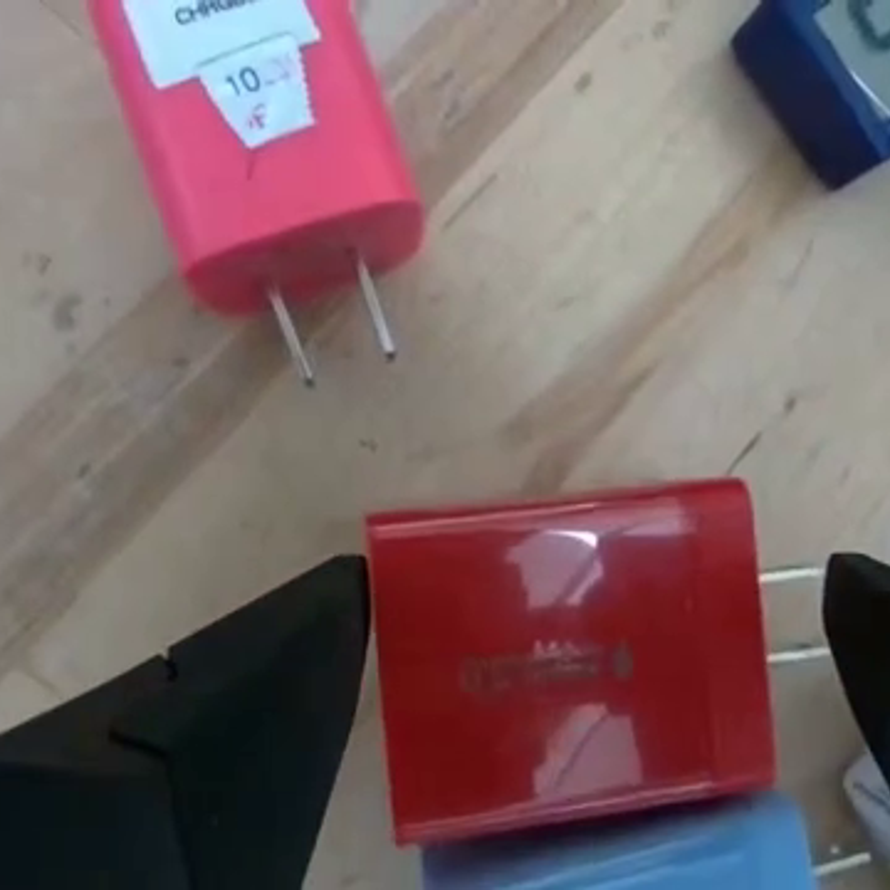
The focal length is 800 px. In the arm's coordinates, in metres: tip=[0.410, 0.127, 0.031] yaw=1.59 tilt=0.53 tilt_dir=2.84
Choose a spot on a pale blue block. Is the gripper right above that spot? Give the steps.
Pale blue block: at (614, 851)
Spot straight below the gripper: (595, 586)
Error right in the image ≈ 0.000 m
Error up in the image ≈ -0.032 m
Image right, in the arm's axes = (cos(yaw), sin(yaw)) = (cos(1.59), sin(1.59)) = (-0.019, 1.000)
Image up, in the arm's axes = (-sin(yaw), cos(yaw)) = (-1.000, -0.019)
Move = error right * image right + error up * image up = 0.000 * (-0.019, 1.000) + (-0.032) * (-1.000, -0.019) = (0.032, 0.001) m
Target = tip + move = (0.410, 0.127) + (0.032, 0.001) = (0.442, 0.128) m
Length of the move = sqrt(0.032^2 + 0.001^2) = 0.032 m
Lined up (within 0.02 m)? 0.032 >= 0.02, so no
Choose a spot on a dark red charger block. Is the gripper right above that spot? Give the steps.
Dark red charger block: at (564, 648)
Spot straight below the gripper: (595, 586)
Error right in the image ≈ -0.009 m
Error up in the image ≈ -0.006 m
Image right, in the arm's axes = (cos(yaw), sin(yaw)) = (cos(1.59), sin(1.59)) = (-0.019, 1.000)
Image up, in the arm's axes = (-sin(yaw), cos(yaw)) = (-1.000, -0.019)
Move = error right * image right + error up * image up = -0.009 * (-0.019, 1.000) + (-0.006) * (-1.000, -0.019) = (0.006, -0.009) m
Target = tip + move = (0.410, 0.127) + (0.006, -0.009) = (0.416, 0.118) m
Length of the move = sqrt(0.006^2 + (-0.009)^2) = 0.011 m
Lined up (within 0.02 m)? 0.011 < 0.02, so yes
